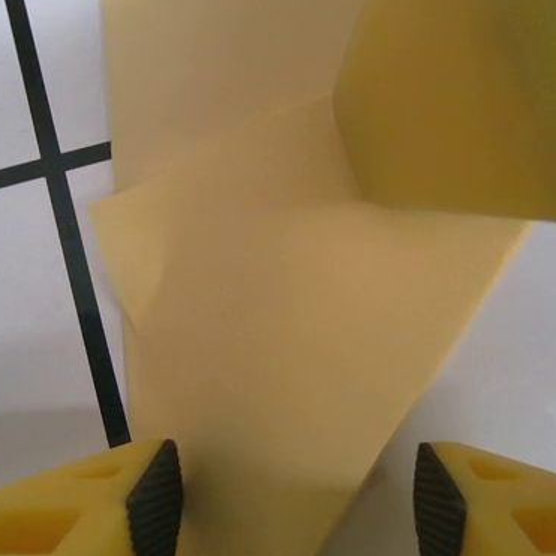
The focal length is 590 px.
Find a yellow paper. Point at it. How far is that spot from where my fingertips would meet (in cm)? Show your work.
Where the fingertips would meet: at (298, 468), depth ≈ 9.4 cm
Yellow paper: at (297, 309), depth ≈ 11.0 cm
Ahead = object depth − fingertip depth = 11.0 − 9.4 = 1.6 cm
Right of the fingertips ≈ 0.0 cm
Down from the fingertips ≈ -2.4 cm
Straight-line distance = √(ahead² + right² + down²) = √(1.6² + 0.0² + (-2.4)²) = 2.9 cm
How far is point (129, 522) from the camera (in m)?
0.070
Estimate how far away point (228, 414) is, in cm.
10.4
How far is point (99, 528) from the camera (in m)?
0.065
